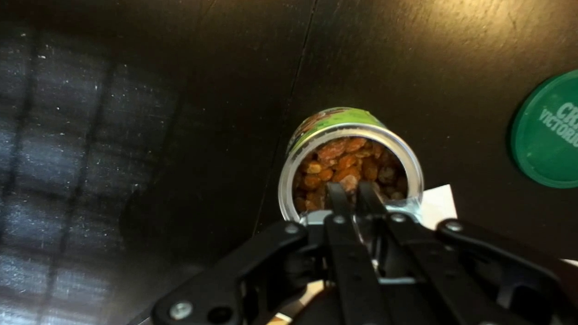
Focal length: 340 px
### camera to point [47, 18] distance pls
Approximately 237 mm.

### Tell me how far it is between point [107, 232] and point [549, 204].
Estimated: 360 mm.

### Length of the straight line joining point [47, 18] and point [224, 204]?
Roughly 181 mm.

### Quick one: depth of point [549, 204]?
I'd say 260 mm.

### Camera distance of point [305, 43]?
About 233 mm from the camera.

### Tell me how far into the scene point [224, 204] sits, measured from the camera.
Around 277 mm.

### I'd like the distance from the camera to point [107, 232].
Approximately 291 mm.

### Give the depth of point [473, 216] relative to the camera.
Somewhere near 266 mm.

